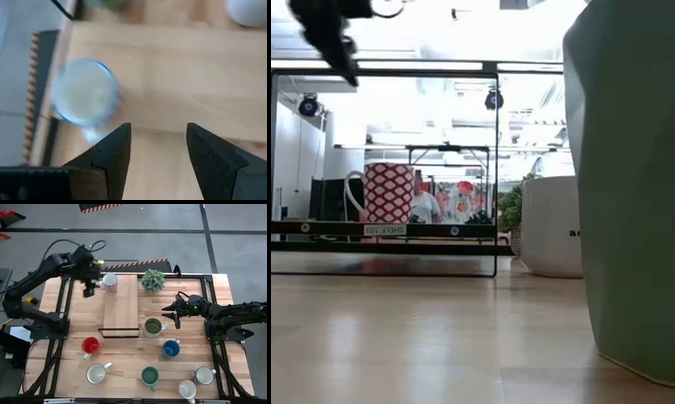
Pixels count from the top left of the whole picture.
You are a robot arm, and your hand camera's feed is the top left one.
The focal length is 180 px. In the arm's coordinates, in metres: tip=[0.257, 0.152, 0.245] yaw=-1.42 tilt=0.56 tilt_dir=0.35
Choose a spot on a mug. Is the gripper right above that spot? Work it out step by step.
Mug: pixel (85, 98)
Spot straight below the gripper: (167, 135)
Error right in the image ~ -0.098 m
Error up in the image ~ 0.045 m
Image right, in the arm's axes = (cos(yaw), sin(yaw)) = (cos(-1.42), sin(-1.42)) = (0.150, -0.989)
Image up, in the arm's axes = (-sin(yaw), cos(yaw)) = (0.989, 0.150)
Move = error right * image right + error up * image up = -0.098 * (0.150, -0.989) + 0.045 * (0.989, 0.150) = (0.030, 0.104) m
Target = tip + move = (0.257, 0.152) + (0.030, 0.104) = (0.287, 0.256) m
Distance to move = sqrt(0.030**2 + 0.104**2) = 0.108 m
Lined up (within 0.02 m)? 0.108 >= 0.02, so no
